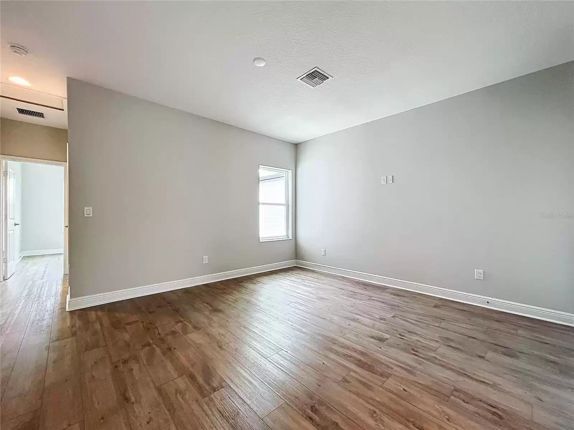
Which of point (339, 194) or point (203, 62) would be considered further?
point (339, 194)

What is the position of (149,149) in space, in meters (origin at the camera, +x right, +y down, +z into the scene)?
(-2.00, -0.96, 3.42)

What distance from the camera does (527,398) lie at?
146 cm

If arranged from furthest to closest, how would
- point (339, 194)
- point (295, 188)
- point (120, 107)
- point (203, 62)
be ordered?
point (295, 188)
point (339, 194)
point (120, 107)
point (203, 62)

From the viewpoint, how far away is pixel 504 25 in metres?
1.99

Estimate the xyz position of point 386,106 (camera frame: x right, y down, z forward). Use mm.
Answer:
(1485, -1608, 3494)

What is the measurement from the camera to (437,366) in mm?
1766

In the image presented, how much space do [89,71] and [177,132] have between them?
1184mm

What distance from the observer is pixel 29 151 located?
395 cm

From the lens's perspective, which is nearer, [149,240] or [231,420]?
[231,420]

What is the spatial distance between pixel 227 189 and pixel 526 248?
4.21 m

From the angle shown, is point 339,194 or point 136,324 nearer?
point 136,324

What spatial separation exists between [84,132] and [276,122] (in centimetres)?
269

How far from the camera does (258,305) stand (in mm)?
2975

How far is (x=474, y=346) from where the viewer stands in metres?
2.04

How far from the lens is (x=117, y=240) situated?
3158 mm

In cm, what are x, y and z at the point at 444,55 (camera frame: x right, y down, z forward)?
(159, -161, 237)

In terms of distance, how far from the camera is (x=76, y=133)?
290 cm

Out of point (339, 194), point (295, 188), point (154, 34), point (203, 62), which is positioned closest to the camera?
point (154, 34)

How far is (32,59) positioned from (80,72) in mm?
374

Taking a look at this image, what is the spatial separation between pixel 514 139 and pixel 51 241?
10.6 metres

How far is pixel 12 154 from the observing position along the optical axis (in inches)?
149

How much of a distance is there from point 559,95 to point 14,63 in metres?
5.81
